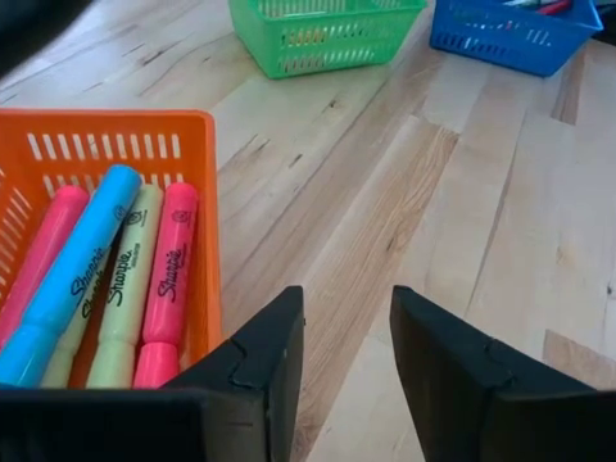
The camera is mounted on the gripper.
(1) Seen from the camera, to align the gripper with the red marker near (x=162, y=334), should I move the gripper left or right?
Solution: left
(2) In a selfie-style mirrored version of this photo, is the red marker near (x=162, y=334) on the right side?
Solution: yes
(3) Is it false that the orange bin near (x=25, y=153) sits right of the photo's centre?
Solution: yes
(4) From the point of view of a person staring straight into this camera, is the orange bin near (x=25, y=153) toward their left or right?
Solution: right
